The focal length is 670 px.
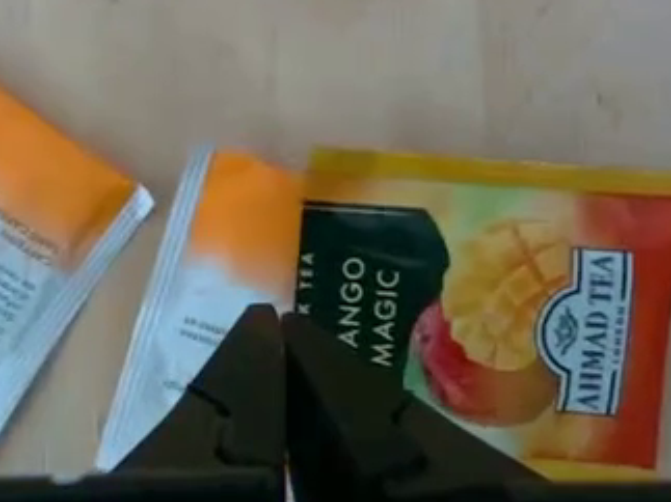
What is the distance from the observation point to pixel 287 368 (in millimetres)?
87

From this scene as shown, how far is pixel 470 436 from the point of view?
2.78 inches

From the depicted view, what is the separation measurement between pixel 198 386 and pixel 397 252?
0.233ft

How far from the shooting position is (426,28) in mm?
140

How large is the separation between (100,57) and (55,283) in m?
0.050

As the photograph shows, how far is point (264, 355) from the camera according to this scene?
0.283 ft

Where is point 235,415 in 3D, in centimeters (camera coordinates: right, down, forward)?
(-1.0, 1.7, 7.0)

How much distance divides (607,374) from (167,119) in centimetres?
10.5

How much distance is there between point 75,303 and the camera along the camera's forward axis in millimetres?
143

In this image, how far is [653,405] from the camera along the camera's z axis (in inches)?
5.86

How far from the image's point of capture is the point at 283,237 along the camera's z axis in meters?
0.138

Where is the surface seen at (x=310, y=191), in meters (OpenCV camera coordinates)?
(-0.005, -0.012, 0.138)

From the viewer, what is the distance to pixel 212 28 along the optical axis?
13.8 centimetres

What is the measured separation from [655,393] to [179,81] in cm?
11.7

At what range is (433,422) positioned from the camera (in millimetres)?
72

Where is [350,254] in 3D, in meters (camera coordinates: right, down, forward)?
(0.002, 0.001, 0.139)

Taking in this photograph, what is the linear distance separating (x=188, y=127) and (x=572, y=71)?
0.260 ft

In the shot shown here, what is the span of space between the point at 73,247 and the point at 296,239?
0.048m
